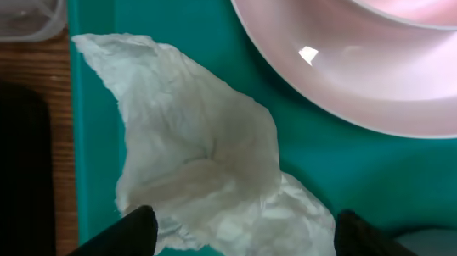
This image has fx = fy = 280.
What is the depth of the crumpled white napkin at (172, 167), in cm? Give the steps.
Real span: about 8.8 cm
Opposite edges: (116, 202), (267, 110)
Span in the image = sqrt((267 - 116)^2 + (202 - 110)^2) = 177 px
Distance = focal length * real span / span in the image = 280 * 8.8 / 177 = 13.9 cm
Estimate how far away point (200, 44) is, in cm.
14.2
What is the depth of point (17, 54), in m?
0.148
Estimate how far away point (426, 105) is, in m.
0.130
